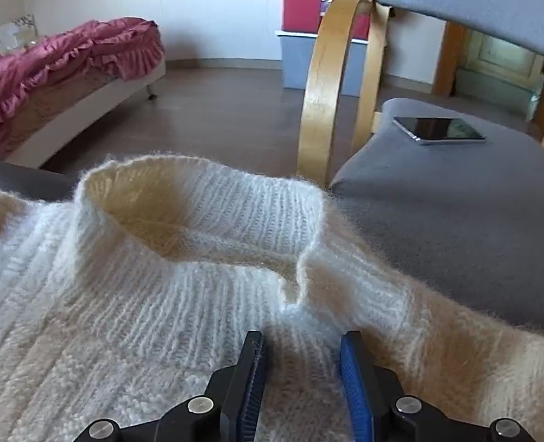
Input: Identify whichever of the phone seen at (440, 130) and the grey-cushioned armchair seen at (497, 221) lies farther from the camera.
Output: phone
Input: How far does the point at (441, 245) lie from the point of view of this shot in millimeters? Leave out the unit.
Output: 283
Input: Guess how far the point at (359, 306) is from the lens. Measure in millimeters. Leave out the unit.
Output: 124
